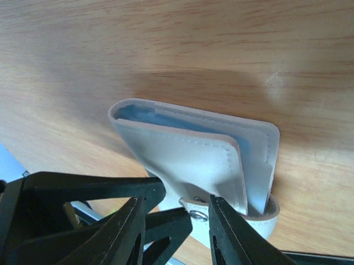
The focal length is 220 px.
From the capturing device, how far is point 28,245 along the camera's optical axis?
0.08 meters

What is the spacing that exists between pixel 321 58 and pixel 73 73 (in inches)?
5.02

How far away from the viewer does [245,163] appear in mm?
91

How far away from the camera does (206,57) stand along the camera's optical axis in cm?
7.9

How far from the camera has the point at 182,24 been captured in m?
0.07

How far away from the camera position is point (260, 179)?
9.2 centimetres

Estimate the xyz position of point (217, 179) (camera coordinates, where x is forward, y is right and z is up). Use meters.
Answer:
(0.093, 0.018, -0.021)

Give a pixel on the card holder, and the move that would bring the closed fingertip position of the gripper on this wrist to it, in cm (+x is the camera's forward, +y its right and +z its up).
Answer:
(193,148), offset (-0.7, 0.7, 2.7)

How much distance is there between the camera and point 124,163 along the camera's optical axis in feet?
0.59

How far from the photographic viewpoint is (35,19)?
11.8cm

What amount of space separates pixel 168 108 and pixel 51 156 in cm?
26.5

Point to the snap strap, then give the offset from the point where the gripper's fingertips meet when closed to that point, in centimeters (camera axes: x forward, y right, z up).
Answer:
[199,214], offset (1.3, 1.1, -0.8)

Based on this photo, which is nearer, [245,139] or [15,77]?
[245,139]

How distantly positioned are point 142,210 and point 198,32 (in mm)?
72

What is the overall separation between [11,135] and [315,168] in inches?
16.46

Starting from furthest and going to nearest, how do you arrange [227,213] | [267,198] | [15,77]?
[15,77], [267,198], [227,213]

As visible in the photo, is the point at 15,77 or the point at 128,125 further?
the point at 15,77

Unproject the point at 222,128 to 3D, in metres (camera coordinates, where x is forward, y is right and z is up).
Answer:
(0.091, 0.019, 0.001)

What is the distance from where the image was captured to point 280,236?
0.420ft
